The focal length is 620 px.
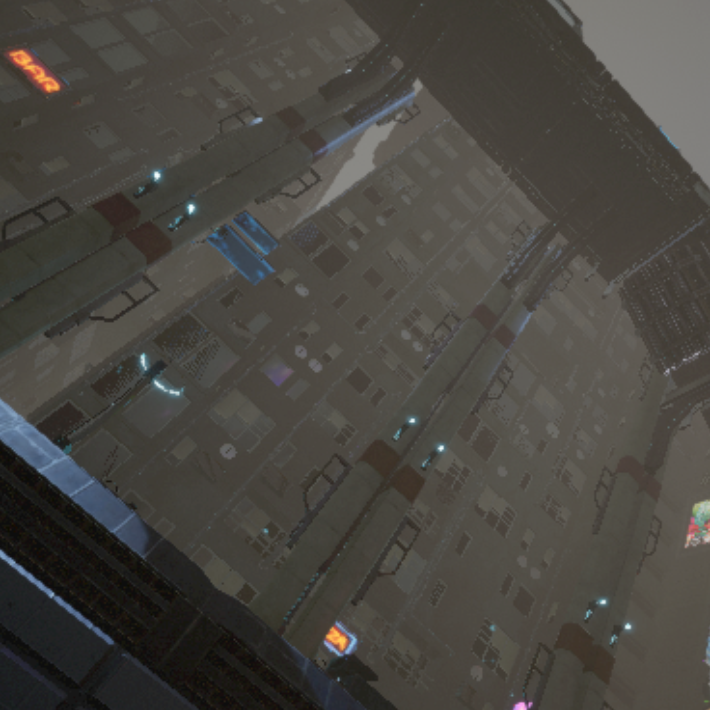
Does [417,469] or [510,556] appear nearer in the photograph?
[417,469]

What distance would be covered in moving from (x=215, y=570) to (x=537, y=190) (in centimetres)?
2186

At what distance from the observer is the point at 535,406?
3548 centimetres

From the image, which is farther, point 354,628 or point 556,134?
point 556,134

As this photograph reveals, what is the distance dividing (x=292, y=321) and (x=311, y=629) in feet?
52.3

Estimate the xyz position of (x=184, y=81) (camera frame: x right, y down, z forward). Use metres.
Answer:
(-8.50, -13.42, 34.18)

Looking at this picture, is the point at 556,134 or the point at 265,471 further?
the point at 556,134

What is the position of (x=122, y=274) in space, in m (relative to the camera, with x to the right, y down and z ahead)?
(-6.44, -2.08, 18.15)

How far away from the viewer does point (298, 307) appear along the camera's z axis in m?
28.0

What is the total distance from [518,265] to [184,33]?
791 inches

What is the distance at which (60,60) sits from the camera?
28.8 m

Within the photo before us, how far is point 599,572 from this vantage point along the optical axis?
70.2ft

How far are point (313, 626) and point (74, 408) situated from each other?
1127 centimetres

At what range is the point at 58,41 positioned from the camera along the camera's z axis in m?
29.1

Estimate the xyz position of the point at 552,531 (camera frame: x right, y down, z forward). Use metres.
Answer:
(10.42, 9.32, 30.91)

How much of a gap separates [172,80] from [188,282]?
43.7 feet

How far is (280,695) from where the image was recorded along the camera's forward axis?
10.5 m

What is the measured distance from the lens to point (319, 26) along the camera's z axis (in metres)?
43.3

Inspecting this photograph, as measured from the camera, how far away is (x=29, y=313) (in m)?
16.2

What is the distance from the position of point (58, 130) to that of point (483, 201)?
25626 mm

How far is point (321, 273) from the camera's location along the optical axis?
2965cm

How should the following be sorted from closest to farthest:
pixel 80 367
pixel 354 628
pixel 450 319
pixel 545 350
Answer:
1. pixel 354 628
2. pixel 450 319
3. pixel 545 350
4. pixel 80 367

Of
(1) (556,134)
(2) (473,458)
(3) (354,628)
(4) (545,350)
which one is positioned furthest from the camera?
(4) (545,350)
